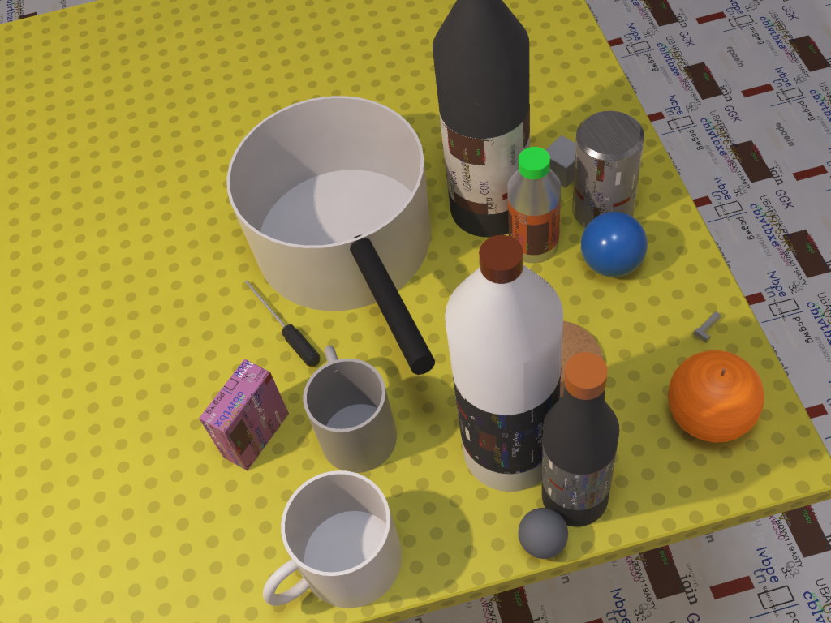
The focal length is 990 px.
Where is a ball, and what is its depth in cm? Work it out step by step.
Pixel: (543, 533)
Opposite edges: (542, 508), (542, 558)
Apparent size = 558 - 508 = 50 px
Real size ≈ 4.2 cm
Depth = focal length * real size / apparent size = 990 * 4.2 / 50 = 83.2 cm
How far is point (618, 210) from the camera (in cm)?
102.5
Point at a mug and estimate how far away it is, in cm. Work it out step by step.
Pixel: (337, 541)
Opposite edges: (331, 605), (335, 472)
Apparent size = sqrt((335 - 331)^2 + (605 - 472)^2) = 133 px
Real size ≈ 11.6 cm
Depth = focal length * real size / apparent size = 990 * 11.6 / 133 = 86.3 cm
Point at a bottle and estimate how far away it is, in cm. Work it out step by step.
Pixel: (535, 206)
Opposite edges: (508, 205), (560, 205)
Apparent size = 560 - 508 = 52 px
Real size ≈ 5.1 cm
Depth = focal length * real size / apparent size = 990 * 5.1 / 52 = 97.1 cm
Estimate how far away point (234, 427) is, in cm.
88.9
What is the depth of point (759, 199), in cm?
200.3
